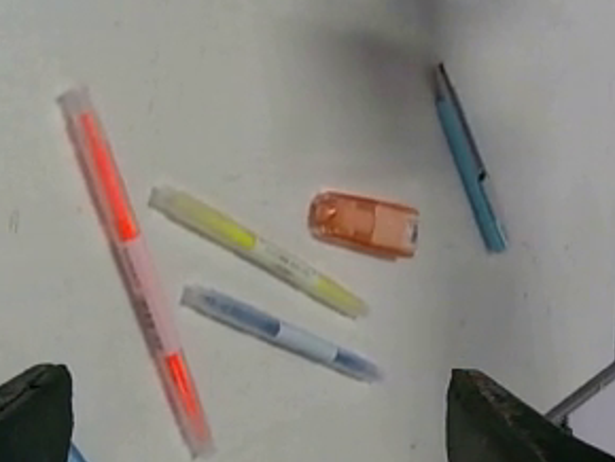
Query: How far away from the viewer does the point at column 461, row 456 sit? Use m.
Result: 0.132 m
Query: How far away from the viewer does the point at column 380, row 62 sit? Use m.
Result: 0.427 m
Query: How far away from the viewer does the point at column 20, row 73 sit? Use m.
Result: 0.258 m
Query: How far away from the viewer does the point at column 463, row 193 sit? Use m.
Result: 0.512 m
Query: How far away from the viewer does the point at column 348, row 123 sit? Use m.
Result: 0.407 m
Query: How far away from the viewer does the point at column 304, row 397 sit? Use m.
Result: 0.390 m
